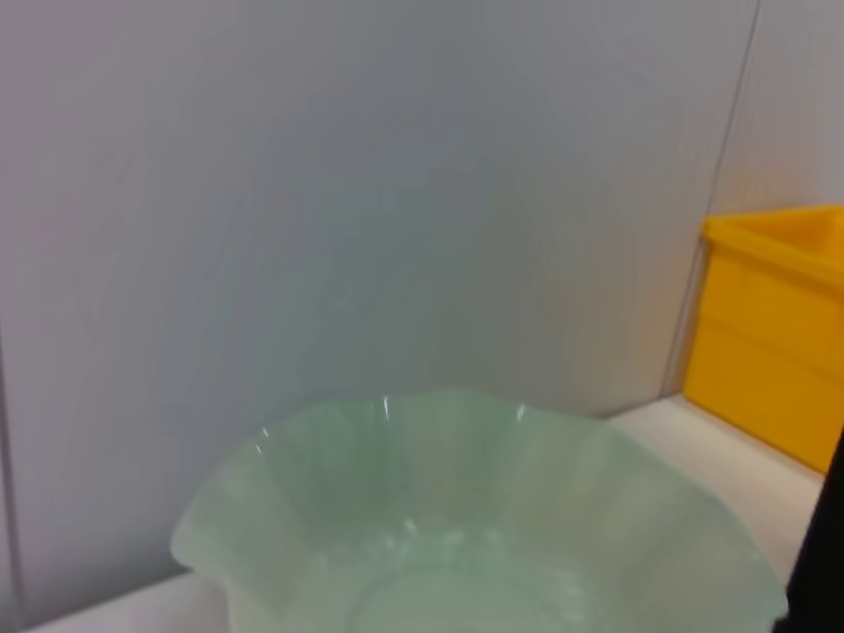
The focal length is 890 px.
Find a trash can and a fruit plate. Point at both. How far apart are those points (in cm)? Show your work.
Trash can: at (797, 346), depth ≈ 50.4 cm
Fruit plate: at (444, 576), depth ≈ 39.1 cm
Offset across the image ≈ 22.4 cm
Depth offset = 50.4 - 39.1 = 11.3 cm
Distance = √(offset across the image² + depth offset²) = √(22.4² + 11.3²) = 25.1 cm
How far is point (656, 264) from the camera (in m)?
0.520
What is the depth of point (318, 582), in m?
0.376
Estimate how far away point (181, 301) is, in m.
0.342
